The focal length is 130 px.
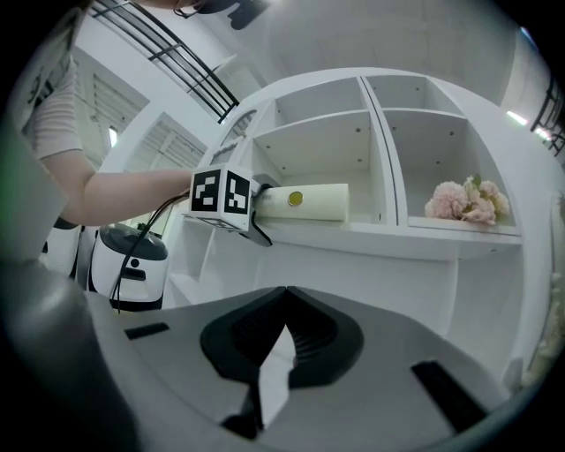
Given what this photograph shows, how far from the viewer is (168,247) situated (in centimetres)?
101.1

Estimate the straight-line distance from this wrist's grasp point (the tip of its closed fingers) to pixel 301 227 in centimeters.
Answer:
14.3

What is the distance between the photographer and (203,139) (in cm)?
146.2

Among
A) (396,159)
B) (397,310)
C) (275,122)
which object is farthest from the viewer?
(275,122)

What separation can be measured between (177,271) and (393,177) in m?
0.745

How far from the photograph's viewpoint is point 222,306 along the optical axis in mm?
69

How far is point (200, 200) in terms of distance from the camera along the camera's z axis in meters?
0.153

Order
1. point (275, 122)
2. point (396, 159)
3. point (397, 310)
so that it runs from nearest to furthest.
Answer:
point (396, 159)
point (397, 310)
point (275, 122)

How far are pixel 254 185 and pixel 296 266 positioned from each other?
1.076ft

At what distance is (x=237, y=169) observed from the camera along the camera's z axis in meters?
0.166

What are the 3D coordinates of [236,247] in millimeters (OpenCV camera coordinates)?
(-155, 78, 403)

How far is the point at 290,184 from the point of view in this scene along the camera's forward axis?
1.919 ft

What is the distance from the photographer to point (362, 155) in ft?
1.271

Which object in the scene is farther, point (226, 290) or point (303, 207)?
point (226, 290)

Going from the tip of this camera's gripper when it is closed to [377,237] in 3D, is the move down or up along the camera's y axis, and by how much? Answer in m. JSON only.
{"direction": "up", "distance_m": 0.031}

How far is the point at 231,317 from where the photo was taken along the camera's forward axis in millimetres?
60

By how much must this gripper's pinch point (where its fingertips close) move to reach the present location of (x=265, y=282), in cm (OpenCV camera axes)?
(-6.9, 17.5, 37.4)

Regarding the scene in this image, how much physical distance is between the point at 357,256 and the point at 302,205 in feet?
0.892

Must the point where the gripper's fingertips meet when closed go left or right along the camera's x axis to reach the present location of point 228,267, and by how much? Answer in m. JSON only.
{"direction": "left", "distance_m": 0.167}

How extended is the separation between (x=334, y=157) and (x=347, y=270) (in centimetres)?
38.3

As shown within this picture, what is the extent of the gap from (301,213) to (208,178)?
151 millimetres

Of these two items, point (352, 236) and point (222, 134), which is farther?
point (222, 134)

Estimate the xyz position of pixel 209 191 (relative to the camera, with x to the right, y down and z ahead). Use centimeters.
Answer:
(-9.2, -3.9, 14.9)

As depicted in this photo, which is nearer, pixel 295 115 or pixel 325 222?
pixel 325 222

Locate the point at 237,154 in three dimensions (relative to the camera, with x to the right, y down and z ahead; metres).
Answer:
(-0.164, -0.235, 0.411)

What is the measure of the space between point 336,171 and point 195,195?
1.645 ft

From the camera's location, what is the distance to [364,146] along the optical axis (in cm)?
35.1
